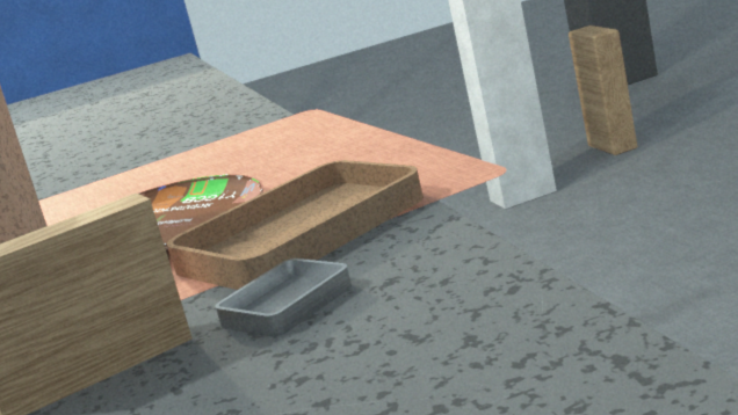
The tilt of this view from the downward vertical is 71°.
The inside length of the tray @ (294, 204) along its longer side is 149 millimeters.
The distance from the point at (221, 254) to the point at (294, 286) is 56 millimeters.
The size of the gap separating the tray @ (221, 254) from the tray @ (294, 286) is 5 millimeters.
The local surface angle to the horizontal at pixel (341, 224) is 90°.
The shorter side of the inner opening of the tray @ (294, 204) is 89 millimeters.
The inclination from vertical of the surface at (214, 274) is 0°.
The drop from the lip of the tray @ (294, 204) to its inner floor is 17 millimeters.
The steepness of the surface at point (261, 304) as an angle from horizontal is 1°.
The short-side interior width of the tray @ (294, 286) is 45 millimeters.
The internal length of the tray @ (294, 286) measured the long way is 61 millimeters.
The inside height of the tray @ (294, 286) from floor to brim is 10 millimeters.
